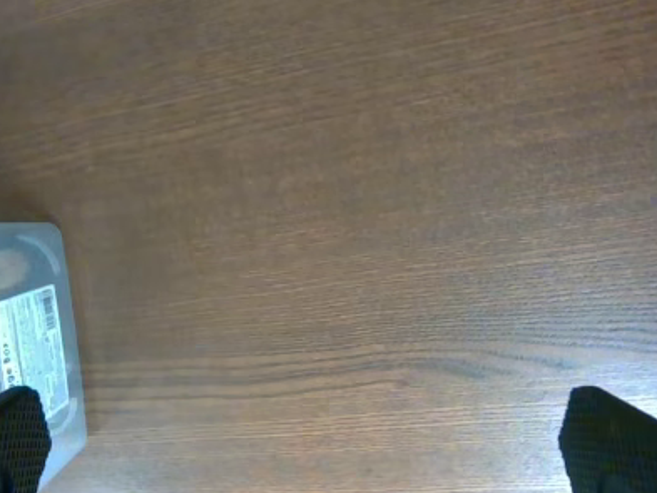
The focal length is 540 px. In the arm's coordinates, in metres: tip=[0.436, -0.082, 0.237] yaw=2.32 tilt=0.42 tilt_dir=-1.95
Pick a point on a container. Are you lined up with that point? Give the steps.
Container: pixel (14, 320)
Spot straight below the gripper: (375, 254)
Gap right in the picture ≈ -0.202 m
Gap up in the picture ≈ -0.037 m
Picture right, in the arm's axes = (cos(yaw), sin(yaw)) = (cos(2.32), sin(2.32)) = (-0.681, 0.732)
Picture up, in the arm's axes = (-sin(yaw), cos(yaw)) = (-0.732, -0.681)
Move = gap right * picture right + gap up * picture up = -0.202 * (-0.681, 0.732) + (-0.037) * (-0.732, -0.681) = (0.165, -0.123) m
New position = tip + move = (0.436, -0.082) + (0.165, -0.123) = (0.601, -0.205) m
Distance to move = sqrt(0.165^2 + (-0.123)^2) = 0.206 m
Lined up (within 0.02 m)? 0.206 >= 0.02, so no
